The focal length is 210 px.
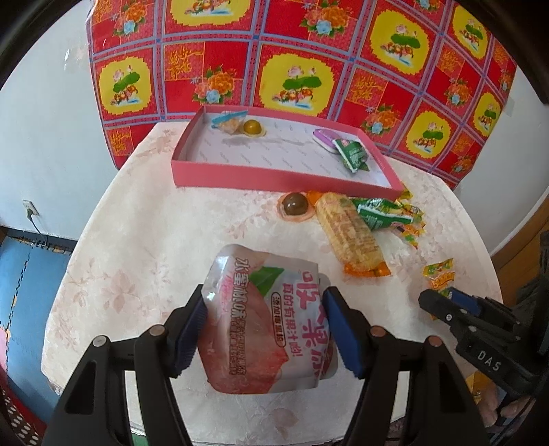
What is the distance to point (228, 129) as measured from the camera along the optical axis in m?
0.275

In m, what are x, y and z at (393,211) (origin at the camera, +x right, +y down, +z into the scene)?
(0.128, -0.022, 0.183)

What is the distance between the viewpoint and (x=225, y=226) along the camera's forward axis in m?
0.188

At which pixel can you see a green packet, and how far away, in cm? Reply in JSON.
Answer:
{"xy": [353, 154], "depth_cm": 25.2}

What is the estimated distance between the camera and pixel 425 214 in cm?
26.2

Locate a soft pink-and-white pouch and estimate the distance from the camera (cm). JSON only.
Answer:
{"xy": [264, 319], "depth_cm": 9.0}

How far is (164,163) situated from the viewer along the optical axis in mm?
228

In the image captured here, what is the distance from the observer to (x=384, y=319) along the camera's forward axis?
0.506ft

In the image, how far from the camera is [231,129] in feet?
0.903

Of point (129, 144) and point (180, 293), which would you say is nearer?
point (180, 293)

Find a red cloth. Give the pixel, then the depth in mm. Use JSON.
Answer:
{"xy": [309, 62], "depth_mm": 232}

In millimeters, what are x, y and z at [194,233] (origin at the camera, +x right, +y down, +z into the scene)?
(-63, -1, 178)

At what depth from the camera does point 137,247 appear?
15.8cm

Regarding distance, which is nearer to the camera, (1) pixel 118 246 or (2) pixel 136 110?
(1) pixel 118 246

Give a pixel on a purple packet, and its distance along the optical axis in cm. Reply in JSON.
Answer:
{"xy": [324, 139], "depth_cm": 29.6}

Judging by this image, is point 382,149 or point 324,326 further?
point 382,149

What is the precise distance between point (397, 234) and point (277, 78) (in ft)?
0.919

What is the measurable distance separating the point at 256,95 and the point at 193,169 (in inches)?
7.44

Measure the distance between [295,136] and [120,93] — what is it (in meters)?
0.321

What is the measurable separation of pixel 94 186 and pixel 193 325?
557 millimetres

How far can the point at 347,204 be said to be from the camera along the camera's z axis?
201 millimetres

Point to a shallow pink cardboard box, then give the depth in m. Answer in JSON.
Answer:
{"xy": [275, 178], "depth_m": 0.207}

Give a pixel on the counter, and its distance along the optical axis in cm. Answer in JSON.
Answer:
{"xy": [144, 247], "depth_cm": 15.9}
